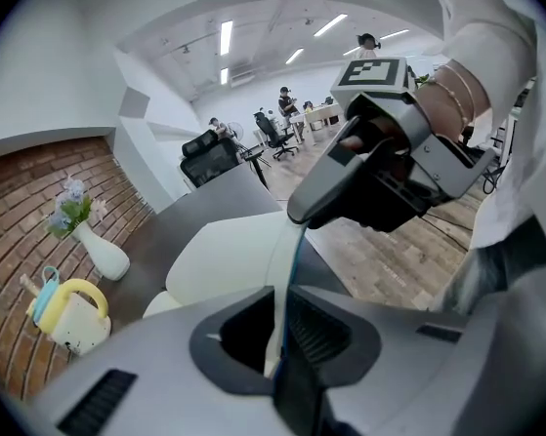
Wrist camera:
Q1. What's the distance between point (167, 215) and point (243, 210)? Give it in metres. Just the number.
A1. 0.505

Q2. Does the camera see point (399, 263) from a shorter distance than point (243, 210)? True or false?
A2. False.

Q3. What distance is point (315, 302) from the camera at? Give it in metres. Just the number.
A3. 0.079

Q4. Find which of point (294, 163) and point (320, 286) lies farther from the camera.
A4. point (294, 163)

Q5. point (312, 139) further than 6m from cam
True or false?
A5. False.

